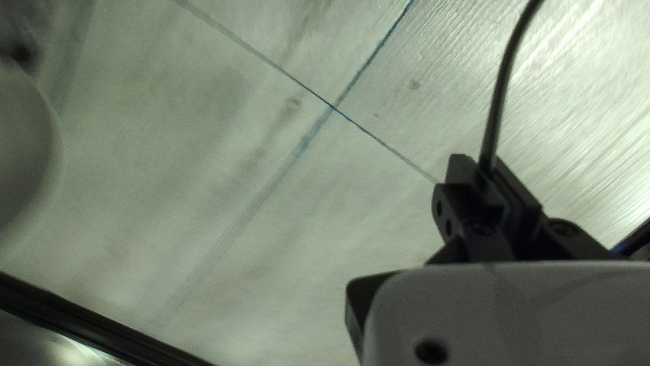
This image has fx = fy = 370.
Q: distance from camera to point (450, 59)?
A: Maybe 275 mm.
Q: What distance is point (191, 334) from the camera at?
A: The camera is 377 mm from point (191, 334).
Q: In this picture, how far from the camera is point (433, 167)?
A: The depth is 312 mm.
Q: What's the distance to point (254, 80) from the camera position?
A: Estimated at 274 mm.
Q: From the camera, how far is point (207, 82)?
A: The depth is 273 mm.
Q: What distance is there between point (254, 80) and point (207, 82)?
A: I get 34 mm.
